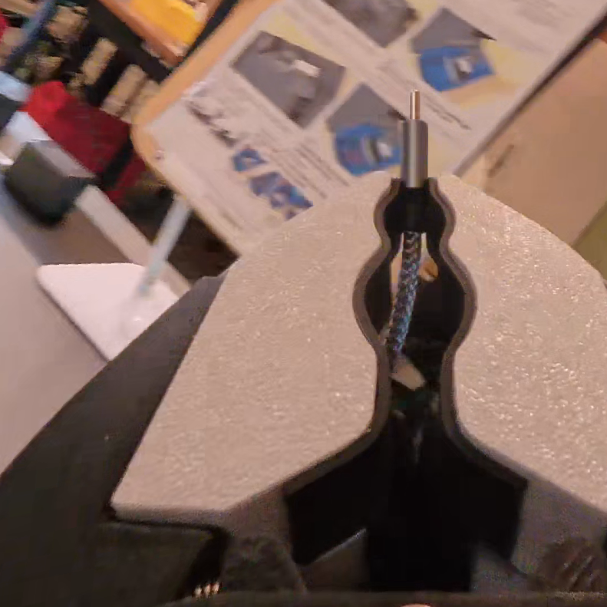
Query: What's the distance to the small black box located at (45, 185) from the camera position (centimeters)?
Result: Depth: 74.7cm.
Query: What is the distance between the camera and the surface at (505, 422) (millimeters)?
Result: It's 73mm away.
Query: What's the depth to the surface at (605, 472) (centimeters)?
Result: I'd estimate 6.6cm.
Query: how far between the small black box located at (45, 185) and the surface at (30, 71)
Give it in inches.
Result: They're about 100.0in apart.
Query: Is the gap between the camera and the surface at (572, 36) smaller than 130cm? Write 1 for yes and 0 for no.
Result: 1
